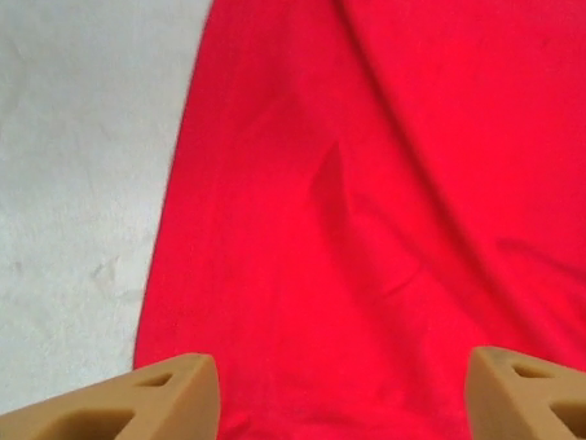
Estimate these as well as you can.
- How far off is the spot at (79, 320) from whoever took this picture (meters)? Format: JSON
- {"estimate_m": 0.194}
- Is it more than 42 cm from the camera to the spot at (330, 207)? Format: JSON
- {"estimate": false}
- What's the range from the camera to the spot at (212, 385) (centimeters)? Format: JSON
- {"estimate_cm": 9.6}
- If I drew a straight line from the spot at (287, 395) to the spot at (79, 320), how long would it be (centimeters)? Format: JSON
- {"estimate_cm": 8.8}
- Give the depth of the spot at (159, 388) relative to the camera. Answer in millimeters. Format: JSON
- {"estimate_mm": 79}
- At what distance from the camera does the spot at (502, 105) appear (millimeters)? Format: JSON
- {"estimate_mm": 272}
